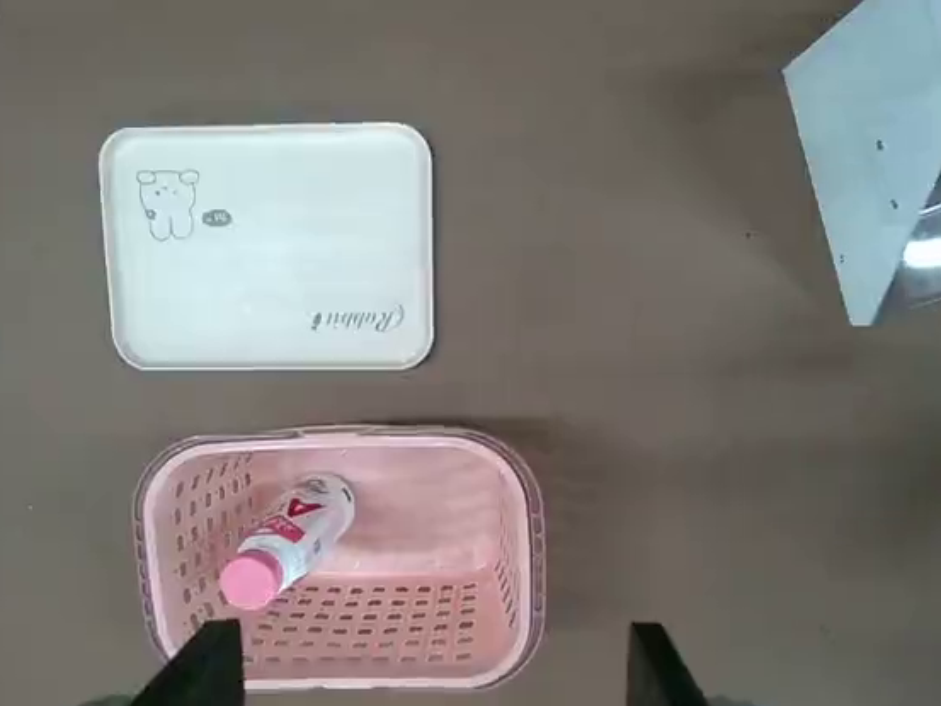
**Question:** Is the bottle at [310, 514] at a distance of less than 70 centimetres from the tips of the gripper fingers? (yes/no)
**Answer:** yes

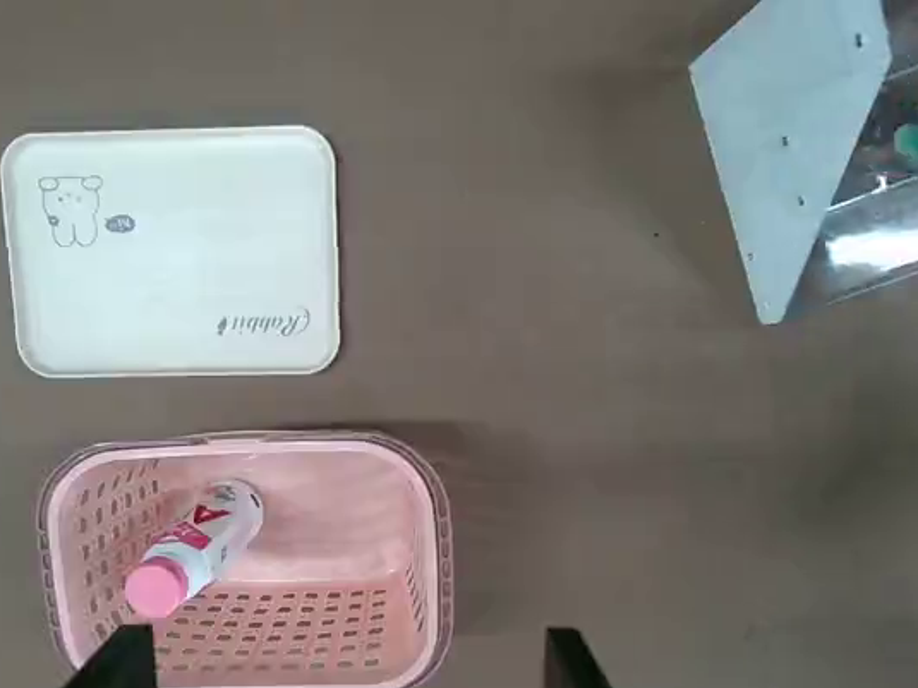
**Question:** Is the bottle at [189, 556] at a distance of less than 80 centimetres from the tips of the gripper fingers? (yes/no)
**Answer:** yes

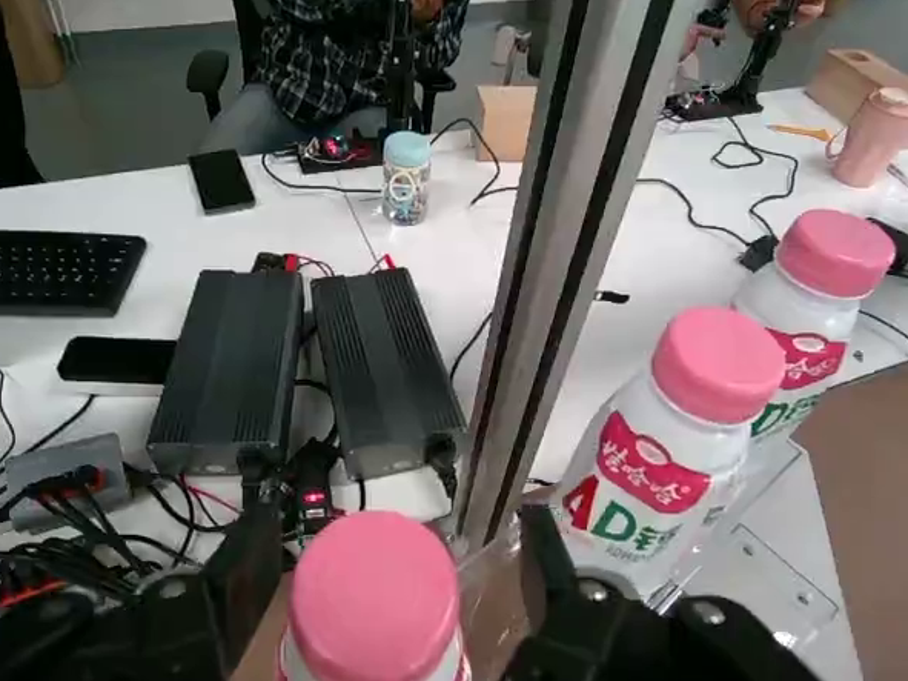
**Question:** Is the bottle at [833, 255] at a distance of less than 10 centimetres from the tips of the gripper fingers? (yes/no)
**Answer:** no

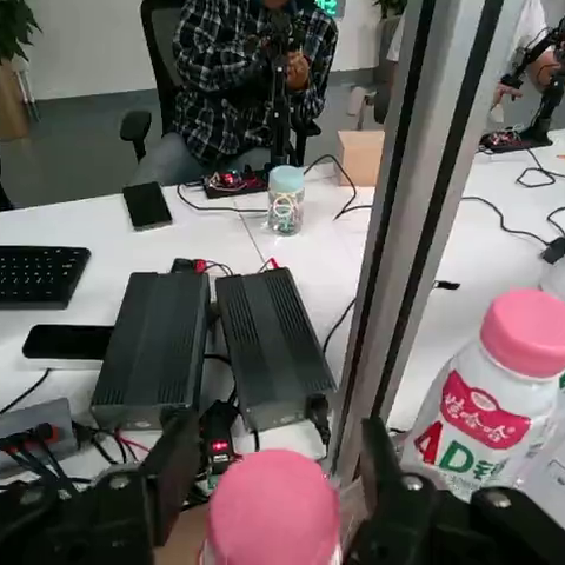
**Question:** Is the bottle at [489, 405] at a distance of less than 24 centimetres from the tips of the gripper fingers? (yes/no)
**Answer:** yes

